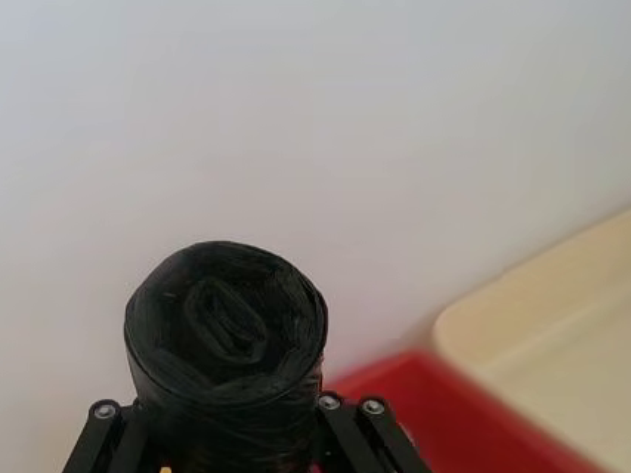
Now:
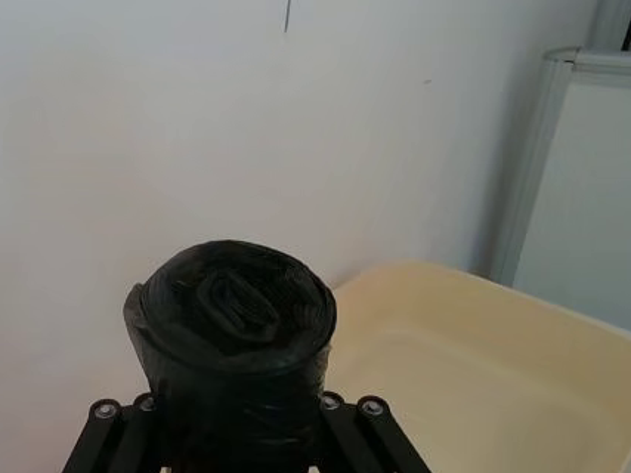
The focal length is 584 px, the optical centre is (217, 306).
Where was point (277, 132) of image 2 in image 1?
[550, 56]
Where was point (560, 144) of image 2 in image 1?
out of view
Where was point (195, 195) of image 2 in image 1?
[471, 120]
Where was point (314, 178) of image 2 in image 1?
[587, 101]
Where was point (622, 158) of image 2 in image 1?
out of view
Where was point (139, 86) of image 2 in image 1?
[428, 20]
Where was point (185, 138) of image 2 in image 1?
[464, 66]
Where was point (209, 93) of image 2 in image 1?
[487, 23]
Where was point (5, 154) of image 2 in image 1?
[327, 83]
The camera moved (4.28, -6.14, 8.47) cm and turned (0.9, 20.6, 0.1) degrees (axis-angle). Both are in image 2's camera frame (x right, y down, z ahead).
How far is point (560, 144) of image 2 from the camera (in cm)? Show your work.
In image 1: out of view, so can't triangulate
Estimated depth ~ 79.0 cm
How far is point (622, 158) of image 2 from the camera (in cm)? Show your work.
In image 1: out of view, so can't triangulate
Estimated depth ~ 75.2 cm
